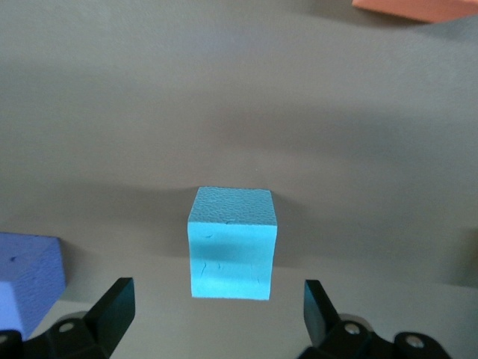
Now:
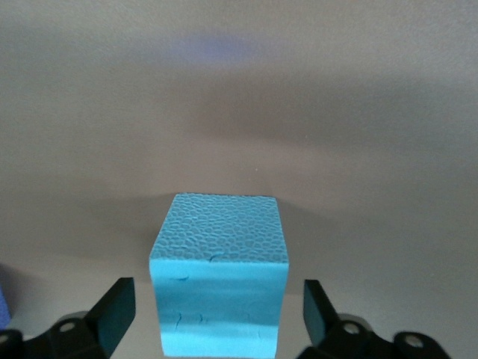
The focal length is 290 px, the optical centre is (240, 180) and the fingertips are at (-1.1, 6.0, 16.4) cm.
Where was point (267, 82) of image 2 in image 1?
[264, 110]
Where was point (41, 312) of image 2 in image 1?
[90, 281]
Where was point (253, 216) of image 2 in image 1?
[254, 200]
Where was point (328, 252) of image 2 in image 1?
[309, 232]
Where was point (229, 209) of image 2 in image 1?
[237, 196]
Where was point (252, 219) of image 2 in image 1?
[253, 202]
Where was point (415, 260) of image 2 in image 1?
[375, 239]
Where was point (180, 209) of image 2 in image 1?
[203, 196]
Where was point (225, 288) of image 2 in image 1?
[235, 244]
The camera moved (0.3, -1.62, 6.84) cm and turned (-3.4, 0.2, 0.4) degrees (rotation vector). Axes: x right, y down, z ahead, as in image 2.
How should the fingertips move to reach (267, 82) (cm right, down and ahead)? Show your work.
In image 1: (264, 110)
Lens distortion: small
Corrected for the turn = (264, 110) rotated by (3.4, -0.2, -0.4) degrees = (263, 91)
Shift in y = 91 − 82 = 9 px, too small to triangulate
Depth by eye ≈ 14.4 cm
Right of the camera = (x − centre x) × depth ÷ focal length = (267 − 240) × 14.4 ÷ 290 = 1.3 cm
Down from the camera = (y − centre y) × depth ÷ focal length = (82 − 180) × 14.4 ÷ 290 = -4.9 cm
Offset = (right, down, depth) − fingertips = (1.3, -4.9, 14.4) − (-1.1, 6.0, 16.4) = (2.4, -10.9, -2.0) cm
Between the fingers? no
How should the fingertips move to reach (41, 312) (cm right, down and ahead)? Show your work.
In image 1: (90, 281)
Lens distortion: small
Corrected for the turn = (90, 281) rotated by (3.4, -0.2, -0.4) degrees = (92, 263)
Shift in x = 92 − 41 = 51 px
Pixels from centre = 92 − 240 = -148 px
Depth = (focal length × move right − pixels from centre × move ahead) ÷ shift = (290 × 0.3 − (-148) × 6.84) ÷ 51 = (87 − (-1012.32)) ÷ 51 = 1099.32 ÷ 51 = 21.6 cm
Right of the camera ≈ -15.0 cm
Down from the camera ≈ 9.9 cm
Offset = (right, down, depth) − fingertips = (-15.0, 9.9, 21.6) − (-1.1, 6.0, 16.4) = (-13.9, 3.9, 5.2) cm
Between the fingers? no
